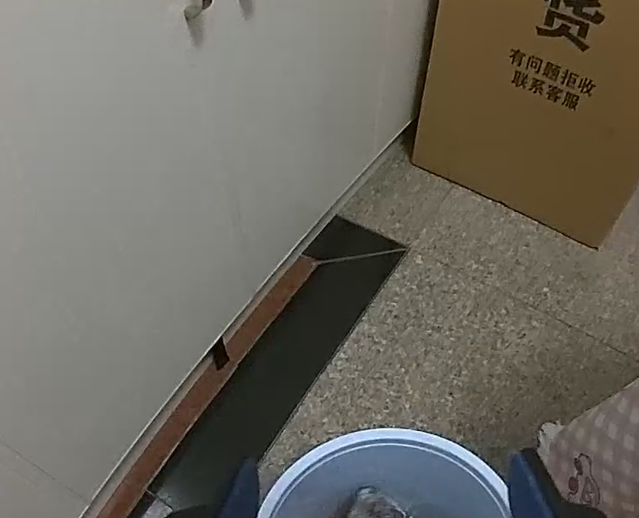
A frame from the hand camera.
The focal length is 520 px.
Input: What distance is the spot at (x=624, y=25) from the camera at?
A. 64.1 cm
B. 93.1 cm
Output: A. 64.1 cm
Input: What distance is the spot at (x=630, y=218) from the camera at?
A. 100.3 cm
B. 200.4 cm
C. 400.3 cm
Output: A. 100.3 cm
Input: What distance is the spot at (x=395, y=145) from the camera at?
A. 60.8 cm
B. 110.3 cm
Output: B. 110.3 cm
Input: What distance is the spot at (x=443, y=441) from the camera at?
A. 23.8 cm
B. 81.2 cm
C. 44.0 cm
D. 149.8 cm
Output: C. 44.0 cm
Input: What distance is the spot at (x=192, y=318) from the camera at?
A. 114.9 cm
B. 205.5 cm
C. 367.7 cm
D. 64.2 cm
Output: D. 64.2 cm
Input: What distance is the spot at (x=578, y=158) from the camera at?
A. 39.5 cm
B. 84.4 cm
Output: B. 84.4 cm
